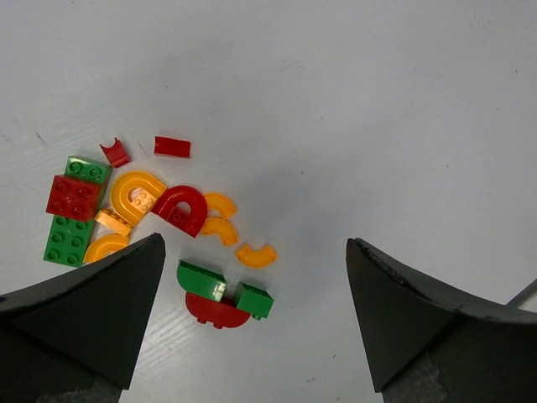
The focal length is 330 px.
- Sideways distance, fingertips to the green brick near 252,300? Reply in plain English.
- Relative to the jaws, the side-to-side position of the green brick near 252,300 is 0.3 in left.
- For alignment with the red lego near 73,199, what lateral step should the arm take? Reply in plain English.
- For the fingers to line up with the red lego near 73,199, the hand should shift 6.0 in left.
- How far forward must the end effector still travel before its fingertips come level with the red lego near 73,199? Reply in plain English.
- Looking down the gripper's axis, the fingertips are behind the red lego near 73,199 by 3.5 in.
- How much approach distance remains between the fingertips and the green brick near 252,300? Reply in plain English.
- Along the tool axis, the green brick near 252,300 sits beyond the tool tip by 1.7 in.
